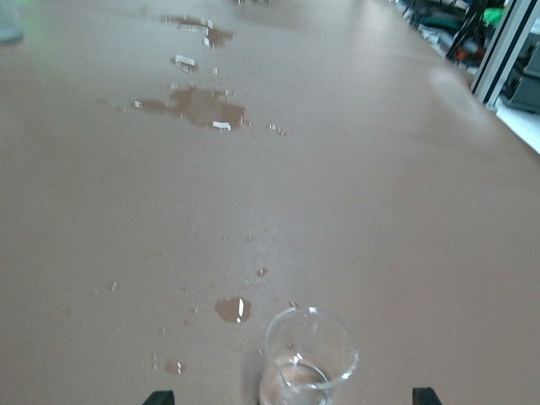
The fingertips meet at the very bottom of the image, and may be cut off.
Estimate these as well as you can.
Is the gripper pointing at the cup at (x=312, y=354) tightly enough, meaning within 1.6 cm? No.
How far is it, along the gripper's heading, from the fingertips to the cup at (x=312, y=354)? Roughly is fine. About 4 in.
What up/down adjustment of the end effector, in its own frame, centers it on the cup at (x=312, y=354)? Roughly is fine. 1 in down.
